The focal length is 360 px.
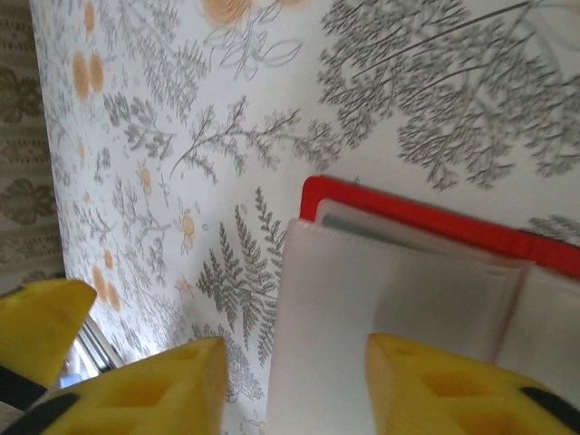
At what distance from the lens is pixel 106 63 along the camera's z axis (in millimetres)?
257

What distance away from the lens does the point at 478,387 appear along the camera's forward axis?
66 millimetres

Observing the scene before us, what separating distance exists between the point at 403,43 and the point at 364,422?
0.12 metres

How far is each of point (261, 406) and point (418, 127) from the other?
163 mm

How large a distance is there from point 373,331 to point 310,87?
0.09 m

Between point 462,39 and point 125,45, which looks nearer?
point 462,39

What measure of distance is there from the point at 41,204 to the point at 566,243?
0.60 metres

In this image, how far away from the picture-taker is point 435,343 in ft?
0.33

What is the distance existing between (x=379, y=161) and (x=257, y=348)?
0.12 m

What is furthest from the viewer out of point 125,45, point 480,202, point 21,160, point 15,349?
point 21,160

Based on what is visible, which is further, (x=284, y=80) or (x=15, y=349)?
(x=15, y=349)

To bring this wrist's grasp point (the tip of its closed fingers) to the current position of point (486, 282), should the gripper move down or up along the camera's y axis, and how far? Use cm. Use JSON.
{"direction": "up", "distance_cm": 1.9}

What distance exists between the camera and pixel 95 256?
36.0cm

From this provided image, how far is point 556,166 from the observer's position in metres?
0.08

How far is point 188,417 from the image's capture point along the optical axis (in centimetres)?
6.1

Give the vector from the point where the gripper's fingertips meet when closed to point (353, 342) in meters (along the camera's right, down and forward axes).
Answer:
(0.019, 0.006, 0.025)

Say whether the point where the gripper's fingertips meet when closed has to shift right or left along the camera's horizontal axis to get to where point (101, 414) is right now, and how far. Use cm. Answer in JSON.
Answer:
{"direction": "left", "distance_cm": 3.3}

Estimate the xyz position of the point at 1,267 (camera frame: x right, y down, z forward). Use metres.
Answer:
(-0.409, 0.071, 0.491)

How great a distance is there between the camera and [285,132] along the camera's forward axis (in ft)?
0.46

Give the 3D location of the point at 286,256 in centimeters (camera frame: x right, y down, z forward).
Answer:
(-0.2, 1.5, 13.5)

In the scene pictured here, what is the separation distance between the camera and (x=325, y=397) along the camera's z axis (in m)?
0.13

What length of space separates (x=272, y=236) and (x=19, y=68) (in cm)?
48.0

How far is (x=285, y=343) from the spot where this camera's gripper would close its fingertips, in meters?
0.05

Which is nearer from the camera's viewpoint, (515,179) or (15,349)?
(515,179)

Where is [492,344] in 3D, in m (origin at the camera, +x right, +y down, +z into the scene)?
(0.052, 0.033, 0.091)

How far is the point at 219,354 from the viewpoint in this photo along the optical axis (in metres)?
0.08

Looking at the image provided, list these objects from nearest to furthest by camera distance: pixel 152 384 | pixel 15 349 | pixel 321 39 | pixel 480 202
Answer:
1. pixel 152 384
2. pixel 480 202
3. pixel 321 39
4. pixel 15 349
